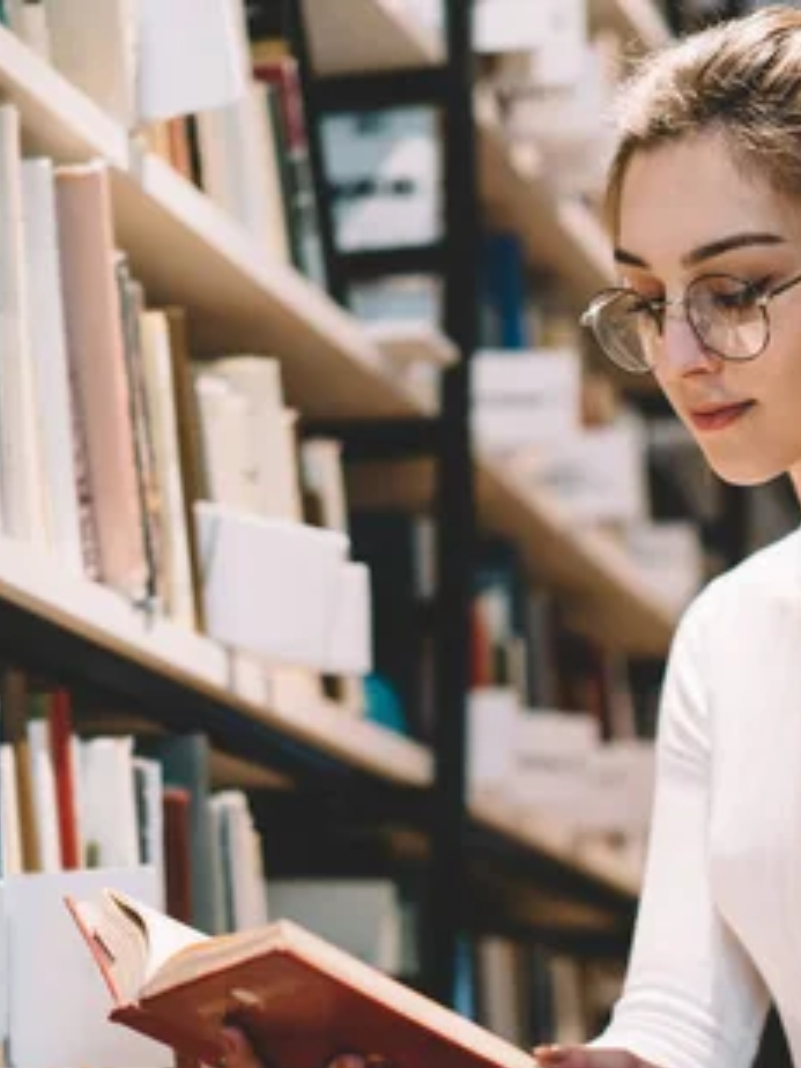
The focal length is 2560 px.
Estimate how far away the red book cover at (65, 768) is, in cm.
195.8
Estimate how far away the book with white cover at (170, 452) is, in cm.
214.2
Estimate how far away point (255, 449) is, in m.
2.385
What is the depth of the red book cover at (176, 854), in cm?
216.0
